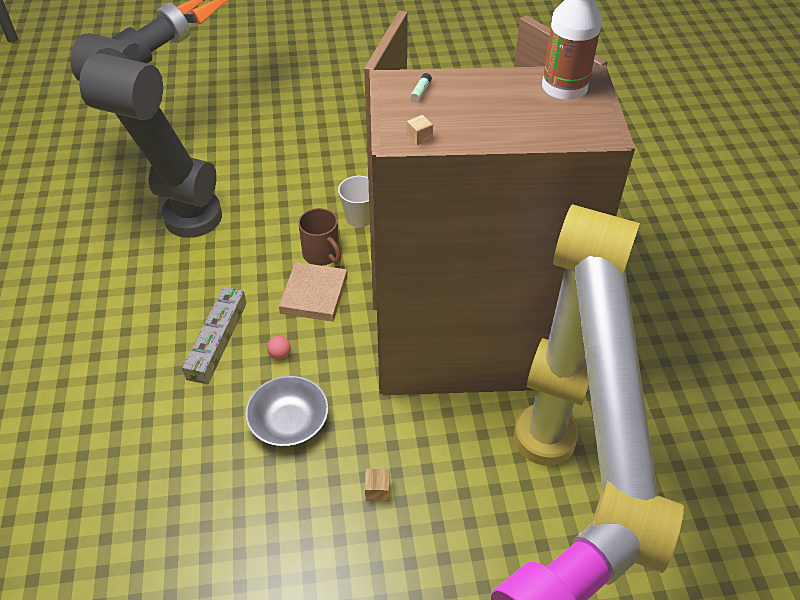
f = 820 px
(1) What's the range from the camera to the ball at <278, 347>? No need to be exact. Write numbers in words.
Solution: one hundred forty-five centimetres
(2) distance from camera to the box at <214, 336>? No need to be exact. Write numbers in words.
Solution: one hundred forty-seven centimetres
(3) Would you say the cube at <419, 129> or the mug at <319, 244> is farther from the camera?
Solution: the mug
